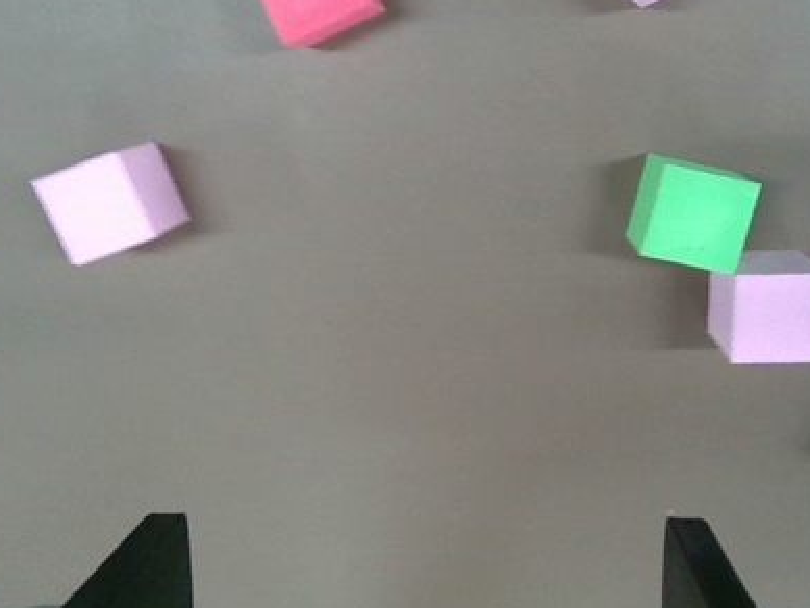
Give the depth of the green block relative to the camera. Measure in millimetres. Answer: 506
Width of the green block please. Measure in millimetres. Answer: 72
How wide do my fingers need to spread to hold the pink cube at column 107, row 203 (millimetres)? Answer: 81
